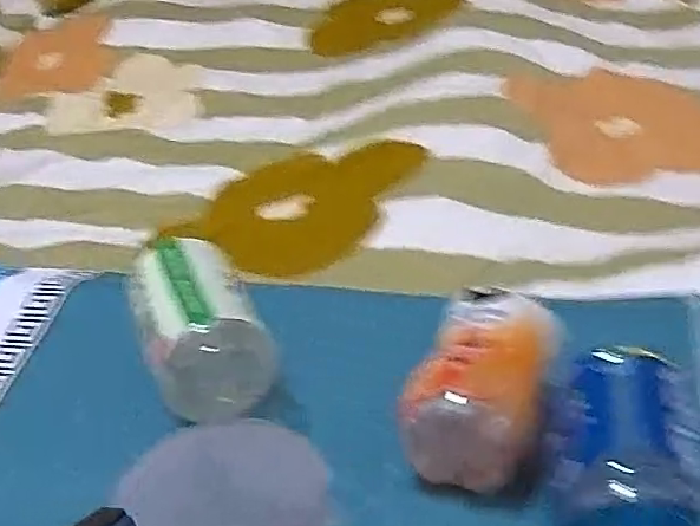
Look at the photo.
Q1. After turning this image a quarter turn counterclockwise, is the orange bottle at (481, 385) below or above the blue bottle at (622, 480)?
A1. below

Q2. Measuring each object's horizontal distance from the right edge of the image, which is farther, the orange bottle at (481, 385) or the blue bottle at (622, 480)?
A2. the orange bottle

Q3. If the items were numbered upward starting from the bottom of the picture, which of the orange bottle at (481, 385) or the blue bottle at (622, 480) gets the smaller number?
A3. the blue bottle

